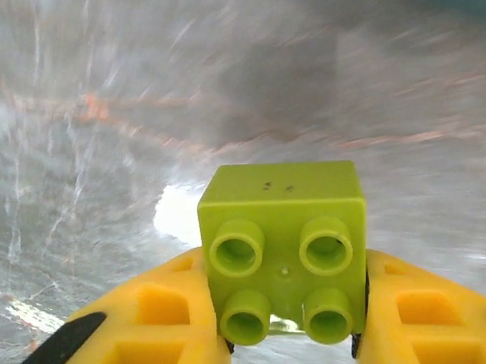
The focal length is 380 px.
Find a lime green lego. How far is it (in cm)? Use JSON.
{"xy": [283, 225], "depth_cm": 7.0}
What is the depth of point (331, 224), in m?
0.067
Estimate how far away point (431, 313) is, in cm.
6.8
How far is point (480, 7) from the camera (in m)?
0.123
